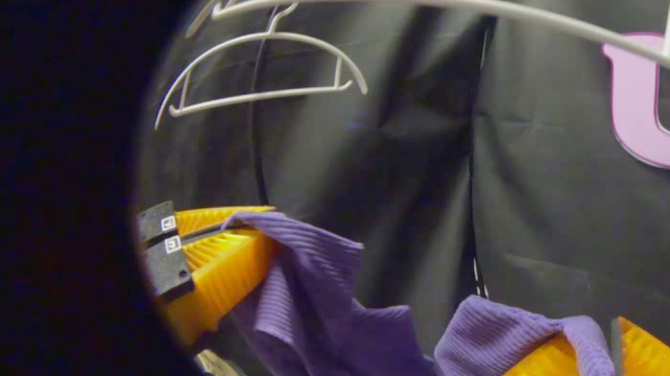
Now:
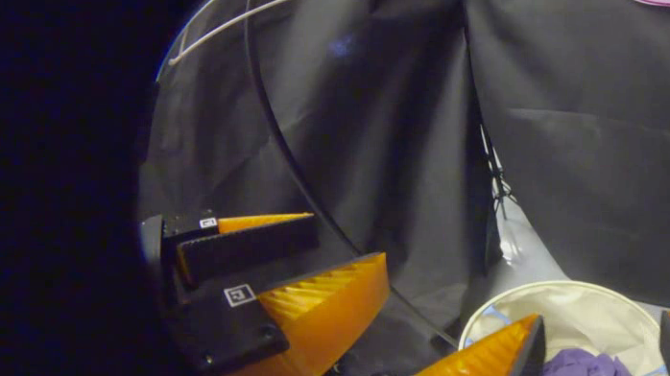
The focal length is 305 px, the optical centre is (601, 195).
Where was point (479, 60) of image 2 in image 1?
[480, 198]
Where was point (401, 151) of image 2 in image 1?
[393, 271]
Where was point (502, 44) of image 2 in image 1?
[504, 185]
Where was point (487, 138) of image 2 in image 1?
[479, 275]
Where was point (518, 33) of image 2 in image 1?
[521, 176]
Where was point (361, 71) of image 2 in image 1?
[363, 185]
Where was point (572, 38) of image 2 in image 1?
[572, 193]
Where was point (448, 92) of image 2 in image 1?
[446, 224]
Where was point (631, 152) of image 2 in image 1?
[619, 309]
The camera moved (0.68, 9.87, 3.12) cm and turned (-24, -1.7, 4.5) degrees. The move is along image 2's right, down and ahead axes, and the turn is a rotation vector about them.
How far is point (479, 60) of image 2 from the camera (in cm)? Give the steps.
Same point in image 1: (480, 198)
Lens distortion: too large to triangulate
Depth by eye ~ 59.8 cm
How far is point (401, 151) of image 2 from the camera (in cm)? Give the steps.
Same point in image 1: (393, 271)
Lens distortion: too large to triangulate
Depth by eye ~ 59.2 cm
